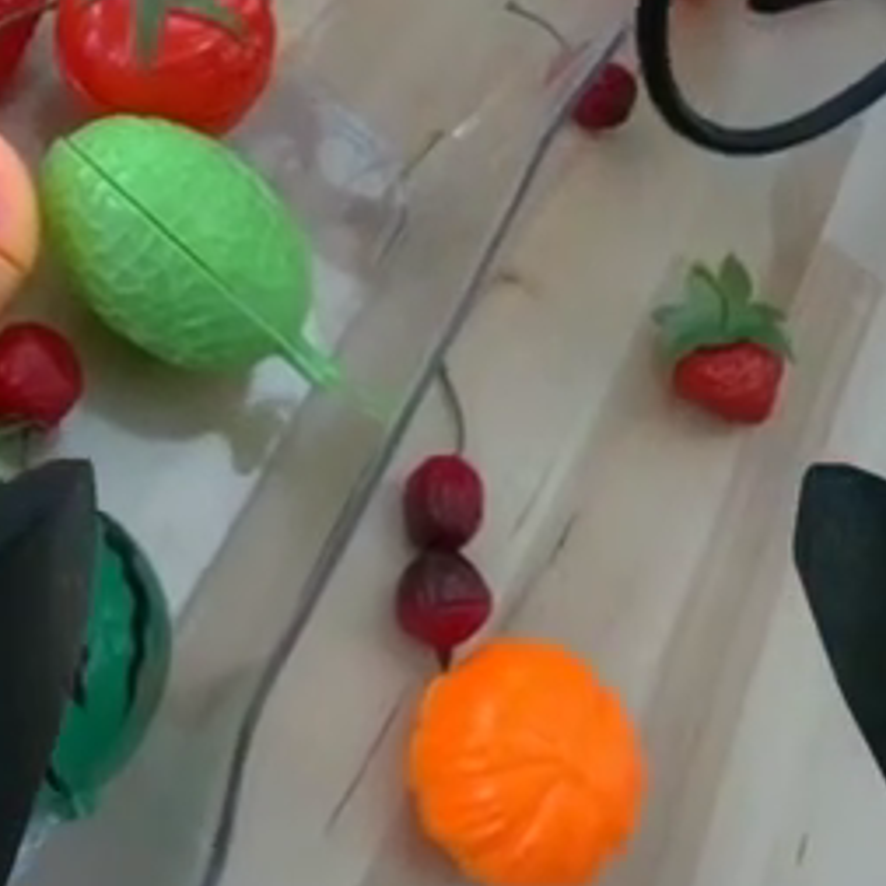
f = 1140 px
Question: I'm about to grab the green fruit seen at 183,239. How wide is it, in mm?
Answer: about 48 mm

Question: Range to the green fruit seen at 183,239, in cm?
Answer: about 24.4 cm

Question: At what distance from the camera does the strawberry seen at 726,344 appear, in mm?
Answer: about 319 mm

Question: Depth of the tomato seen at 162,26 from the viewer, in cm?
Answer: about 26.4 cm

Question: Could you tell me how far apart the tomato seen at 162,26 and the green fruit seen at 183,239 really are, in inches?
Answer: about 2.2 in

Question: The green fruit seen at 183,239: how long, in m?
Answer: about 0.080 m

